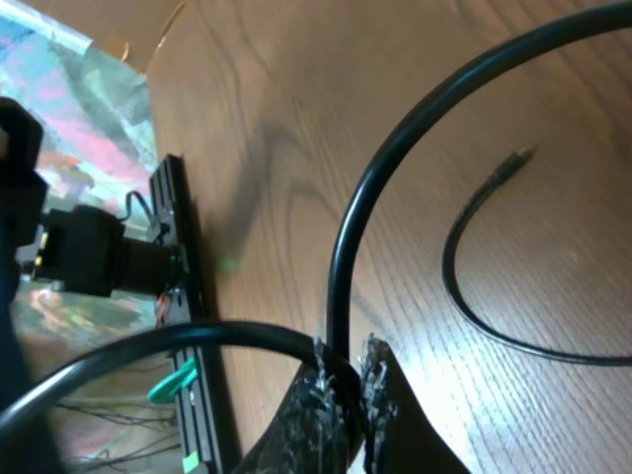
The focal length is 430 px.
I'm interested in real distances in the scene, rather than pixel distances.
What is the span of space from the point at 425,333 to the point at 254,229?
0.777 feet

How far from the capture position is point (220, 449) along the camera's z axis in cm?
39.1

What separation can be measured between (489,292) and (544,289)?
34 mm

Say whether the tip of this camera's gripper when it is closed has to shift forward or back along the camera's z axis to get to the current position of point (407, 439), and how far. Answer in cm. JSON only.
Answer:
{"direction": "back", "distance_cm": 3.7}

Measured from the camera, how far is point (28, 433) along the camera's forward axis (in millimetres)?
90

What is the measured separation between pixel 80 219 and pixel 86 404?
1.316m

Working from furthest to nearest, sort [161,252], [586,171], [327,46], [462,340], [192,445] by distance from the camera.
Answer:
[161,252], [327,46], [192,445], [462,340], [586,171]

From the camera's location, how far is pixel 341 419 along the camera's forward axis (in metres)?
0.065

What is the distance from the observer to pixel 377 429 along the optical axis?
6.1 centimetres

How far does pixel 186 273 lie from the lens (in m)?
0.501

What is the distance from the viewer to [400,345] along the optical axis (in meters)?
0.304

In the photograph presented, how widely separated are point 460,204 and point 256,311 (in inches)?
9.13

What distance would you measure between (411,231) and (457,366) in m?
0.103

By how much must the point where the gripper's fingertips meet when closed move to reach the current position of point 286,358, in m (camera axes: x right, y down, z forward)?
(-0.030, 0.074, 0.289)

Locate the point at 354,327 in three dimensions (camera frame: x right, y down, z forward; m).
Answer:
(0.031, 0.071, 0.337)

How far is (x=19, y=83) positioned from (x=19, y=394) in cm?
98.1

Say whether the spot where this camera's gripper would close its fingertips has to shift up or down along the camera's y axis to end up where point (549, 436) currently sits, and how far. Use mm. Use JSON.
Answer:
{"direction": "down", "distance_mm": 74}

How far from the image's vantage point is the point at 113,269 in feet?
1.516

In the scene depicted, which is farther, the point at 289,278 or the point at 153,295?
the point at 153,295

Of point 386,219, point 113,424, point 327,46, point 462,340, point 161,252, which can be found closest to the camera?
point 462,340

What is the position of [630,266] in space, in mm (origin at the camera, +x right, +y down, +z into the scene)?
(166, 16, 216)

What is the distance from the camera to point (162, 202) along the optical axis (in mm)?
593

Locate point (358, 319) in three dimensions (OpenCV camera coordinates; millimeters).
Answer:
(34, 65, 336)

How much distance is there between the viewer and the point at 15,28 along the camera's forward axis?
81.1 cm

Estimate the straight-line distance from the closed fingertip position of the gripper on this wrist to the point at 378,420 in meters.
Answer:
0.033

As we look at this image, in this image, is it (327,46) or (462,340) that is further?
(327,46)
